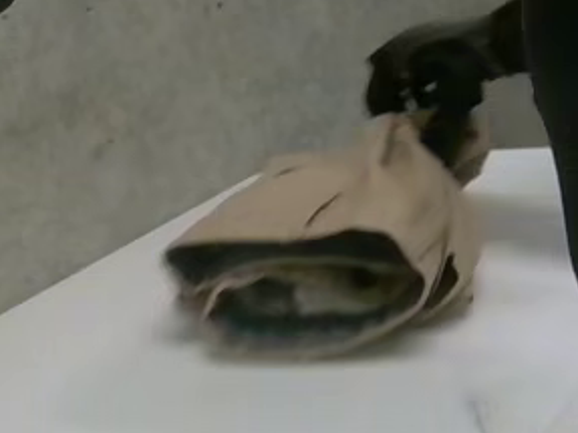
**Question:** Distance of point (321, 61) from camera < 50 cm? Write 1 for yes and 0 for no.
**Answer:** 0

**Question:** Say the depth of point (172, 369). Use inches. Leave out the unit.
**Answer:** 21

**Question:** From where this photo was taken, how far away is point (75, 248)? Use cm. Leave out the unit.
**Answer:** 81

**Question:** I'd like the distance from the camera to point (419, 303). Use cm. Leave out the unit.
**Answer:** 48

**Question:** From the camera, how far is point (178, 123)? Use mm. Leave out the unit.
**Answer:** 909

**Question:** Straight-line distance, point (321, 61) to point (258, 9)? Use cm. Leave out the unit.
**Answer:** 13

